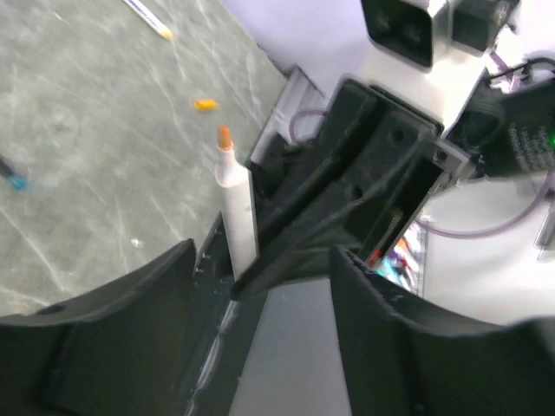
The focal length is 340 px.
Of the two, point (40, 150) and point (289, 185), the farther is point (40, 150).
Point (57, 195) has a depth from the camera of 0.329 meters.
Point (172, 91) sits 0.454 meters from the camera.
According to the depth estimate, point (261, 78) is 0.595 meters from the camera.
